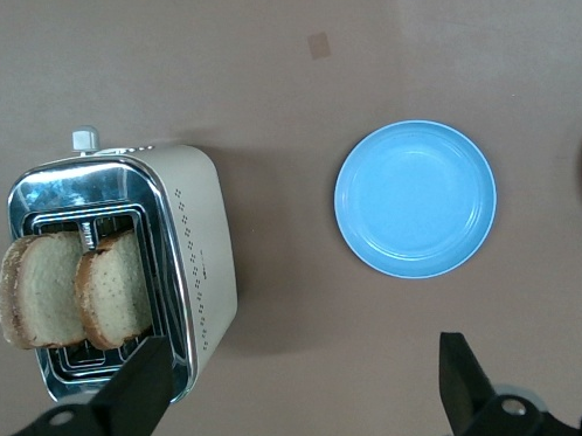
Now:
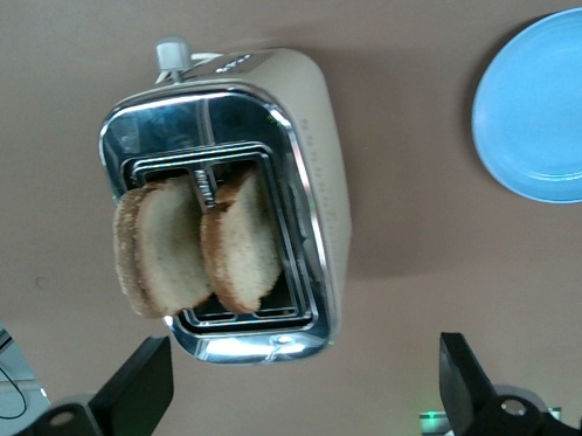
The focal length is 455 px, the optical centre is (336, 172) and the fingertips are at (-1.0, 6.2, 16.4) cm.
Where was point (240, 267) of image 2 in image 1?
[108, 305]
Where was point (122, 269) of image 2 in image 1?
[0, 297]
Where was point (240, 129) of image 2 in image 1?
[120, 190]
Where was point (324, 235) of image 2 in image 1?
[186, 284]
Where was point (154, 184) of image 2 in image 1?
[47, 233]
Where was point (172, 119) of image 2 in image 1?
[68, 181]
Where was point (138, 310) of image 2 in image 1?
[8, 337]
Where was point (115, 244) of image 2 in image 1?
[0, 277]
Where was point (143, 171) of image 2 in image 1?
[40, 223]
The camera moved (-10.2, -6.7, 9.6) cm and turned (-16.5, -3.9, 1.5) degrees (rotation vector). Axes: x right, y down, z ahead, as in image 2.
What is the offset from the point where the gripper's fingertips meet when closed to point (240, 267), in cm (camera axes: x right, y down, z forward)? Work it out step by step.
Same point in image 1: (108, 305)
Lens distortion: small
With the camera's turn undone = (108, 305) rotated by (16.5, 3.9, -1.5) degrees = (156, 174)
Disparity in y = 174 - 267 = -93 px
Pixels from centre = 174 - 172 = 2 px
Depth = (focal length * move down - pixels from centre * move ahead) / disparity = (455 * (-6.7) - 2 * 9.6) / (-93) = (-3048.5 - 19.2) / (-93) = -3067.7 / (-93) = 33.0 cm
Right of the camera = (x - centre x) * depth / focal length = (240 - 336) * 33.0 / 455 = -7.0 cm
Down from the camera = (y - centre y) * depth / focal length = (267 - 172) * 33.0 / 455 = 6.9 cm
From the fingertips = (right, down, depth) - fingertips = (-7.0, 6.9, 33.0) - (-1.0, 6.2, 16.4) = (-6.0, 0.7, 16.6) cm
If I closed now, would that point be between the fingertips? no
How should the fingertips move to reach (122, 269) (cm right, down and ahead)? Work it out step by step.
Same point in image 1: (0, 297)
Lens distortion: small
With the camera's turn undone = (0, 297) rotated by (16.5, 3.9, -1.5) degrees = (58, 168)
Disparity in y = 168 - 269 = -101 px
Pixels from centre = 168 - 172 = -4 px
Depth = (focal length * move down - pixels from centre * move ahead) / disparity = (455 * (-6.7) - (-4) * 9.6) / (-101) = (-3048.5 - (-38.4)) / (-101) = -3010.1 / (-101) = 29.8 cm
Right of the camera ~ -14.2 cm
Down from the camera ~ 6.4 cm
From the fingertips = (right, down, depth) - fingertips = (-14.2, 6.4, 29.8) - (-1.0, 6.2, 16.4) = (-13.2, 0.2, 13.4) cm
If I closed now, would that point be between the fingertips? no
